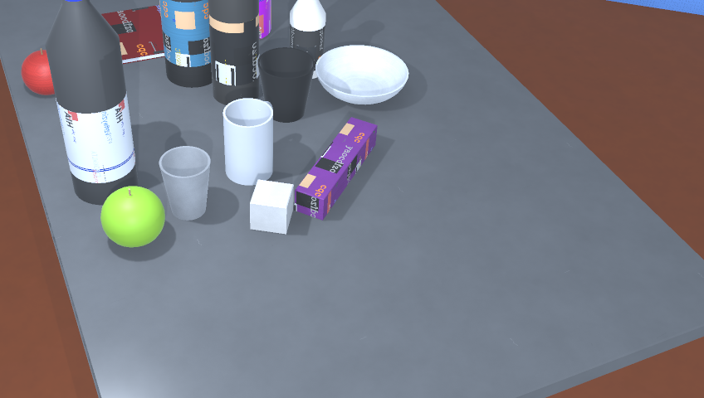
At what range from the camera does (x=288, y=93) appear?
50.73 inches

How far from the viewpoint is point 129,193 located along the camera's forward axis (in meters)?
1.074

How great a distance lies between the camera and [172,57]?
4.464ft

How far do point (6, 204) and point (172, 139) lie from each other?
4.196 feet

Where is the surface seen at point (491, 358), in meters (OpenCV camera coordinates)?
(0.166, 0.191, 1.015)

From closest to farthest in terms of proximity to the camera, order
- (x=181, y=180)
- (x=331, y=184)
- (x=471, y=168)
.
(x=181, y=180) < (x=331, y=184) < (x=471, y=168)

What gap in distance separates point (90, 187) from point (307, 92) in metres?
0.362

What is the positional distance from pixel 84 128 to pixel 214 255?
23.2 cm

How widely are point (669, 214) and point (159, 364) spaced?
193.0 centimetres

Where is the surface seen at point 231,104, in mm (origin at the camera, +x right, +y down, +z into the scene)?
(-169, -132, 1190)

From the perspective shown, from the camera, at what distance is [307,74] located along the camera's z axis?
50.34 inches

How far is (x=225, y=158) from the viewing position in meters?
1.217

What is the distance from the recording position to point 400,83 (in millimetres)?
1399

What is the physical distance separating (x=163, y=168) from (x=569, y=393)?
4.197 feet

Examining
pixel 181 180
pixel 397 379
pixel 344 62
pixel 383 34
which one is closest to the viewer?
pixel 397 379

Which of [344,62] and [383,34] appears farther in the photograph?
[383,34]

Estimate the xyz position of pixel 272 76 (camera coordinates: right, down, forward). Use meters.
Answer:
(-0.118, -0.182, 1.268)

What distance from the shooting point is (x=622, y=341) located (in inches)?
41.27

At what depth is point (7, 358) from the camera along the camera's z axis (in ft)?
6.483

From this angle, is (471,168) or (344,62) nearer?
(471,168)

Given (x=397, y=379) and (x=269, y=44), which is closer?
(x=397, y=379)

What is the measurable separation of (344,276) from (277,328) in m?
0.121

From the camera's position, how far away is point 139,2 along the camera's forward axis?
158.2 centimetres
